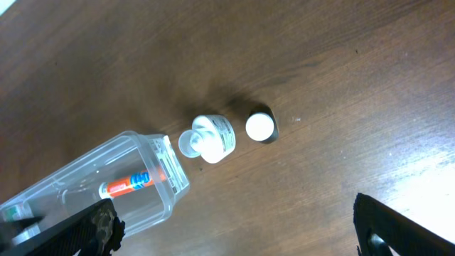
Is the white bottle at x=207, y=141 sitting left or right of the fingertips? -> left
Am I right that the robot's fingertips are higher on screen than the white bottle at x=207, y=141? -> no
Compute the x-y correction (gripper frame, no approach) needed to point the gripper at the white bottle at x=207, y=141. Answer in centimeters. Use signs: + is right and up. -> (-2.2, -5.8)
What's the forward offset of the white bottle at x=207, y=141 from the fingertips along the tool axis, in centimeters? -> 16.9
